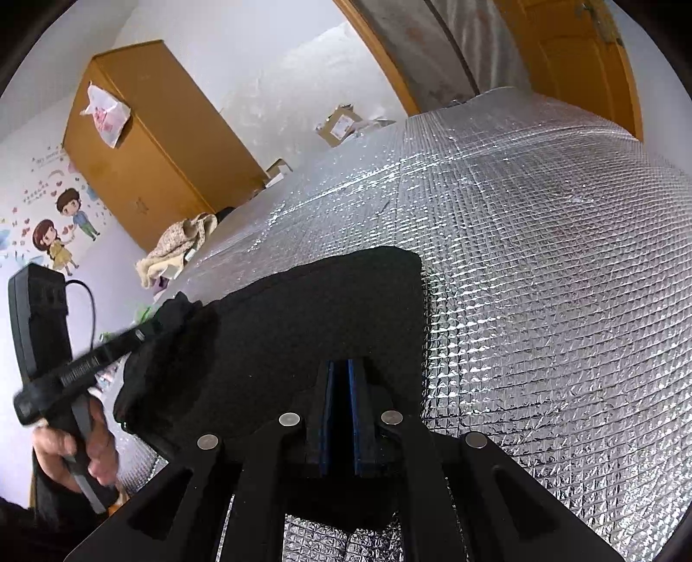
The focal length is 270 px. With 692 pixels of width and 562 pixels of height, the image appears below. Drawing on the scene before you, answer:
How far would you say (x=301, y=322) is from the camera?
169 millimetres

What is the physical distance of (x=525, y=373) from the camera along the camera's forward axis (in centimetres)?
8.4

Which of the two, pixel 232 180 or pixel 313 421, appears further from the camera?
pixel 232 180

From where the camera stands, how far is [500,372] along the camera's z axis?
0.092 metres

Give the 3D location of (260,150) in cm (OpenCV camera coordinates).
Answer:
(-52.8, -91.8, 143.9)

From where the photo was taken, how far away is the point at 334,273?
18.1 cm

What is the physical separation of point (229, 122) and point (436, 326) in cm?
178.0

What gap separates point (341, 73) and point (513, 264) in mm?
1436

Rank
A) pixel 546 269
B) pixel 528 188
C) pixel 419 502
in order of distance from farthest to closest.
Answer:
1. pixel 528 188
2. pixel 546 269
3. pixel 419 502

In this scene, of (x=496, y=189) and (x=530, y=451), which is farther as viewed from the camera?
(x=496, y=189)

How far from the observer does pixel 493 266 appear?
12.7cm

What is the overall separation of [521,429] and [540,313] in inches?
2.06

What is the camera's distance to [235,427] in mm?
139

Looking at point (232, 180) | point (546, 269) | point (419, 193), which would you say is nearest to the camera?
point (546, 269)

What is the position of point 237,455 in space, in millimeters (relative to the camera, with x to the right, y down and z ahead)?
(-32, 48, 66)

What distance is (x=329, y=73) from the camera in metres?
1.017

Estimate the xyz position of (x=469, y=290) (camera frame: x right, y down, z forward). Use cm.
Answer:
(6.4, -0.3, 12.7)

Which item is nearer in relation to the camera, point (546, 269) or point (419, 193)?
point (546, 269)

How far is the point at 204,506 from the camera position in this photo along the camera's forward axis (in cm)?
4.3

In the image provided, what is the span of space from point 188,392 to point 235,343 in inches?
2.52

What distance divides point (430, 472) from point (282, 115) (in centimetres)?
165.2

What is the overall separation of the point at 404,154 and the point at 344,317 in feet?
0.877

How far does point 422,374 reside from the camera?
11.1cm
